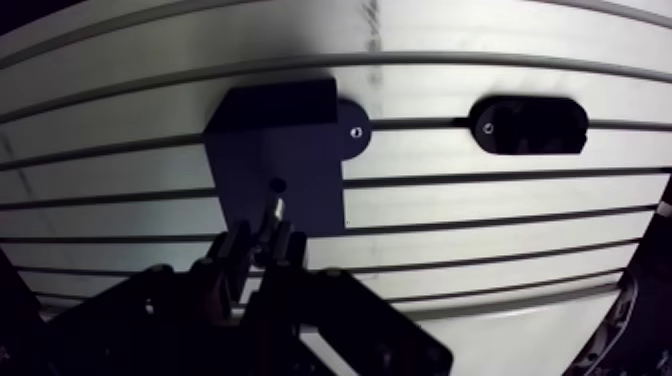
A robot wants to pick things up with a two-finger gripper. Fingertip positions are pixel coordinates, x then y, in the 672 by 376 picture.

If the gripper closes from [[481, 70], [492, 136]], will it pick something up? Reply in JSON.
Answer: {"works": false, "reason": "finger_hits_object"}

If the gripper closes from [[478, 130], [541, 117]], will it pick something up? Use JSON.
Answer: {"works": false, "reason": "too_narrow"}

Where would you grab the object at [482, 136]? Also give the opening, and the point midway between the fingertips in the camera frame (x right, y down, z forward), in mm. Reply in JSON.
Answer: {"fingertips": [[527, 79], [535, 160]], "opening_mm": 71, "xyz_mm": [150, -57, 255]}

